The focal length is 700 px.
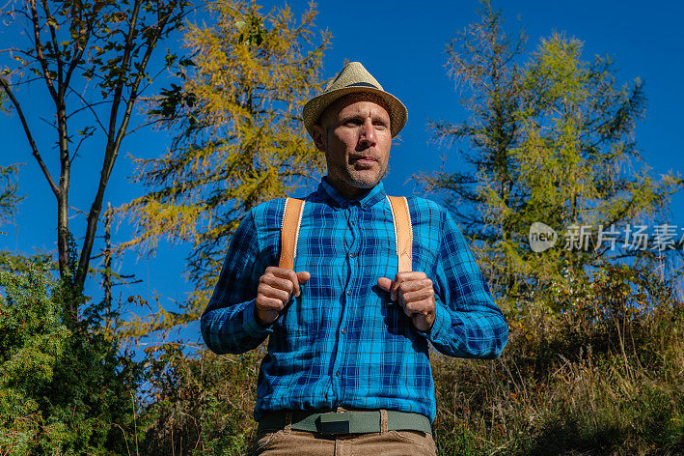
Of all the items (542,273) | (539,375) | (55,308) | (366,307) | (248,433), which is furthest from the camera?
(542,273)

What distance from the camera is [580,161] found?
56.2 feet

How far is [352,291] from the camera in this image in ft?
8.25

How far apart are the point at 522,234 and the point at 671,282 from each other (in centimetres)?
835

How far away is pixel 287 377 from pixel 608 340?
624 cm

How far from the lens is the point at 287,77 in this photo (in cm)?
1575

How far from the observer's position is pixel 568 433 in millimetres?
5496

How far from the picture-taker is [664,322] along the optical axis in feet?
24.9

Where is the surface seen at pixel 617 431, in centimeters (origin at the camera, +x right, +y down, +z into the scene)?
(215, 158, 538)

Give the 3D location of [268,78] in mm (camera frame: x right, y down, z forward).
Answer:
(-1613, -3283, 15473)

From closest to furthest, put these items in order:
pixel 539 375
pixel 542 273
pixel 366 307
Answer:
pixel 366 307, pixel 539 375, pixel 542 273

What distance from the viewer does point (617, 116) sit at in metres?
18.7

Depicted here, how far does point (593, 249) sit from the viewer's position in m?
16.7

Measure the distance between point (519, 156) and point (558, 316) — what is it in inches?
361

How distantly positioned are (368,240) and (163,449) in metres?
4.20

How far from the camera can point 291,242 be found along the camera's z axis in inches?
105

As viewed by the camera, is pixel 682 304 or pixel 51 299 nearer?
pixel 51 299

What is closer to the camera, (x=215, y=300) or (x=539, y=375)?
(x=215, y=300)

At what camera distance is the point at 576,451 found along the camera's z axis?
17.5 ft

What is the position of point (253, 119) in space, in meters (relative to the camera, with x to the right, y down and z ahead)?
(-1.96, -2.39, 15.49)

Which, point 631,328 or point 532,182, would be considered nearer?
point 631,328

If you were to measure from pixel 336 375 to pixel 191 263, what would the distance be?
42.4 ft

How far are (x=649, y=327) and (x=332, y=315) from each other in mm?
6283
